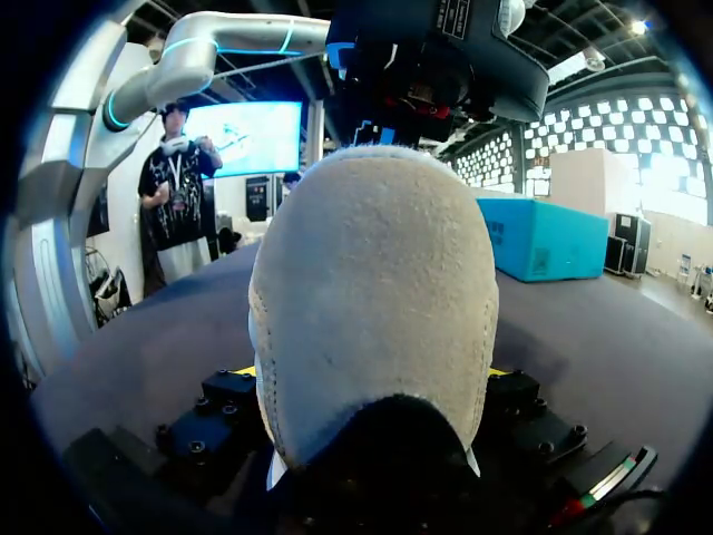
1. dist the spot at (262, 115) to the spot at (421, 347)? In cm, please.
The distance of the spot at (262, 115) from the spot at (421, 347) is about 209.3cm.
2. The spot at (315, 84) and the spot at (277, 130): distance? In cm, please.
From the spot at (315, 84) to the spot at (277, 130) it is 445.1cm.
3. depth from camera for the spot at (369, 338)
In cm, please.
Seen from the camera, the spot at (369, 338) lies at a depth of 4.9cm.
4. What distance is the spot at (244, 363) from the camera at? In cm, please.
In this image, the depth of the spot at (244, 363) is roughly 15.6cm.
